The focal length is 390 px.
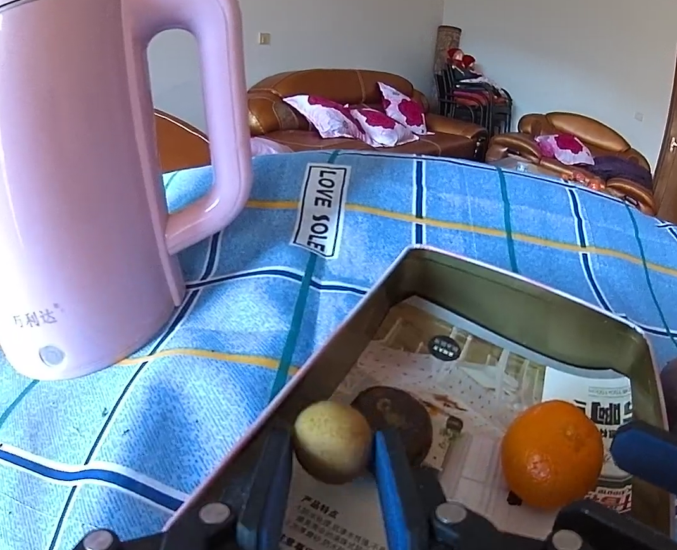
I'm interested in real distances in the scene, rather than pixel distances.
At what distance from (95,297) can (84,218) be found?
42 mm

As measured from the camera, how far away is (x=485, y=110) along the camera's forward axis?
330.2 centimetres

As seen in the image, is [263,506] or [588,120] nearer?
[263,506]

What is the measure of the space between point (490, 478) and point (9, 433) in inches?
9.34

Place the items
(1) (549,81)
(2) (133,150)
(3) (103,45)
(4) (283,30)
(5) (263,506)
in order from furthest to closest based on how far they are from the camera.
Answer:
(1) (549,81), (4) (283,30), (2) (133,150), (3) (103,45), (5) (263,506)

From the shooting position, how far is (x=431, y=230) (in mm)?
296

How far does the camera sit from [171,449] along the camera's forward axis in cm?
13.8

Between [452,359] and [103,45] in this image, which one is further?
[452,359]

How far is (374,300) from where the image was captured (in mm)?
179

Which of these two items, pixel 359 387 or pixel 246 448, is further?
pixel 359 387

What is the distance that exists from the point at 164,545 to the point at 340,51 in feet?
10.75

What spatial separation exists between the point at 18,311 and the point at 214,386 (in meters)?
0.12

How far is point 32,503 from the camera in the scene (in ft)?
0.35

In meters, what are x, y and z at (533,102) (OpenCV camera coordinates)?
(2.001, -1.895, 3.412)

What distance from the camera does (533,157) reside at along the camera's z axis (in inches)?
110.61

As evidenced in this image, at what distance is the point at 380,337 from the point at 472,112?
149.77 inches

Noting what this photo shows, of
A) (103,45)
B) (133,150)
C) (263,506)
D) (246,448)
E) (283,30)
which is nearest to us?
(263,506)

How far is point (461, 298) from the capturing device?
220mm

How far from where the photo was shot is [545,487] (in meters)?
0.11

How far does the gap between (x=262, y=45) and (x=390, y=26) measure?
1477mm

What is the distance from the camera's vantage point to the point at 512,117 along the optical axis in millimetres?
3610

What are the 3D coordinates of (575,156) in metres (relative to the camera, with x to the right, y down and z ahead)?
(1.934, -1.064, 2.675)

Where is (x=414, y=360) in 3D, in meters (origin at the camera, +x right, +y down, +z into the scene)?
(0.040, 0.044, 0.197)
